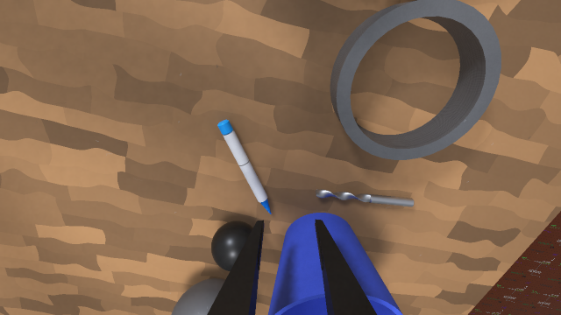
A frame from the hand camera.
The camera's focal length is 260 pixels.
From this vantage point, how far off is the cup seen at x=308, y=274, in mm? Just the number.
161
What's the camera's distance to the ball seen at x=230, y=243, in mm? Just the number.
198
Is the point at x=234, y=179 at a shallower depth than the point at x=34, y=307?
yes
Which is at less depth: the pen seen at x=244, y=163 or the point at x=261, y=44?
point at x=261, y=44
How far from the camera would you say the point at x=440, y=145 is, in mm? Just the number.
168
Camera-to-point at x=85, y=53 range, in mm? Just the number.
167
What's the distance to the point at x=370, y=80 from the camera position, in mm? Just the number.
173
